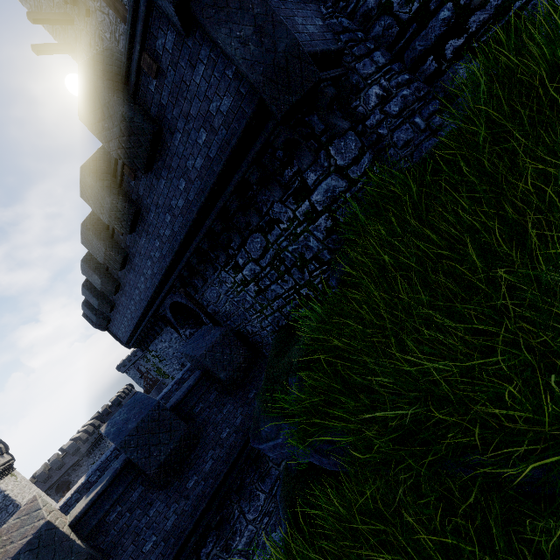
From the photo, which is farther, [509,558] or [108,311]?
[108,311]

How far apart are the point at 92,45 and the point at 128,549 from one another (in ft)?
59.4

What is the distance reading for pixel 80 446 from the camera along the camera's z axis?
47219mm

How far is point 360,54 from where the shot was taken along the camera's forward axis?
5.60m

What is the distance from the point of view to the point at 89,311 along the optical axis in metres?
17.0

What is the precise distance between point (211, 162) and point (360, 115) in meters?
3.18

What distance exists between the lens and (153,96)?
5.66 metres

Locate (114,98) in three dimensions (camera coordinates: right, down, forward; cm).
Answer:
(-334, -366, 564)

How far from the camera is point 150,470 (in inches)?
283

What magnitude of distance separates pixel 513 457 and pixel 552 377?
0.68 metres

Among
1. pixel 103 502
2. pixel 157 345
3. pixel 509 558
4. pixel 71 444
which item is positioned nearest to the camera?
pixel 509 558

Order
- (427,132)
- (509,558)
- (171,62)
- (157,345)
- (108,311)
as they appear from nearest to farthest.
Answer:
1. (509,558)
2. (171,62)
3. (427,132)
4. (108,311)
5. (157,345)

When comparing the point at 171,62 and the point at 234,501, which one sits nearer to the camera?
the point at 171,62

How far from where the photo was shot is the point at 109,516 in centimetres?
685

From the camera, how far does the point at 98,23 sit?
11.3 m

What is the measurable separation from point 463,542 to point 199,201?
6.96m

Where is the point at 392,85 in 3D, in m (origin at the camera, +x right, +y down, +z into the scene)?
(2.24, -3.89, 5.59)

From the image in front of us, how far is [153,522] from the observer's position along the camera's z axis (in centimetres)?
724

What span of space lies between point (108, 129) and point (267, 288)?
5344mm

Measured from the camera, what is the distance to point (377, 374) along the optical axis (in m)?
2.76

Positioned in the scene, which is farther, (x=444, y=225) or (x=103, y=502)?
(x=103, y=502)

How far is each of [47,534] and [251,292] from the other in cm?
698

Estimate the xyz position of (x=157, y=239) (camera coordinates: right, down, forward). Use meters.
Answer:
(-3.87, -1.29, 8.87)
